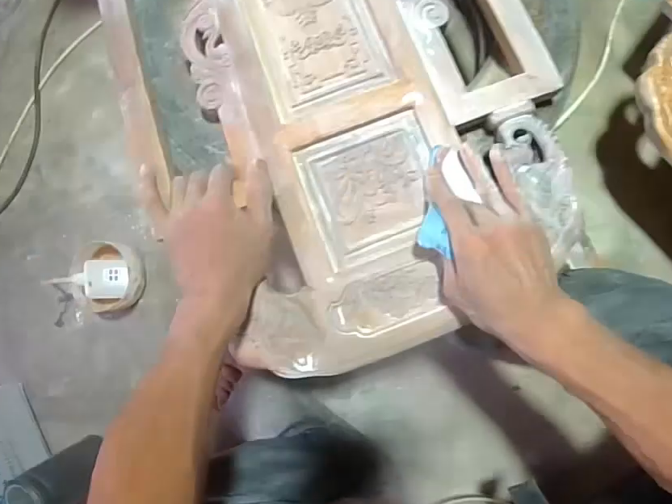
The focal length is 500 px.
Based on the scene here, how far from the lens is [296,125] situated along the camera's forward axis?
17.62 inches

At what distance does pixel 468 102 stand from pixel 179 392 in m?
0.35

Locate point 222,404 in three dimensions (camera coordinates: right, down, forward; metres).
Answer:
(-0.147, 0.195, 0.605)

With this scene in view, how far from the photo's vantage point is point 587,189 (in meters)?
0.64

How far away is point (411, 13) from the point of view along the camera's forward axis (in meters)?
0.44

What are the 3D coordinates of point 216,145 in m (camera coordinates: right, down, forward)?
(-0.120, -0.104, 0.476)

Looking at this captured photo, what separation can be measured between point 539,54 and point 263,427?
1.695 ft

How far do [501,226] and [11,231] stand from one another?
0.70m

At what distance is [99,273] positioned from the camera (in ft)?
2.01

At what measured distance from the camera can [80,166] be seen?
67.2cm

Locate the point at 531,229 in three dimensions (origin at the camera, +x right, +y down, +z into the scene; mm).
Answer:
(156, -17, 376)

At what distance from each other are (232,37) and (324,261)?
9.34 inches

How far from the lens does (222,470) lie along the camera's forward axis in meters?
0.45

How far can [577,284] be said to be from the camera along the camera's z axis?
51.0cm

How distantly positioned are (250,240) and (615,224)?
517 millimetres

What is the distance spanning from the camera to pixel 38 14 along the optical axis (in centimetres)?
68.4

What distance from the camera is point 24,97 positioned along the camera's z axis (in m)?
0.68
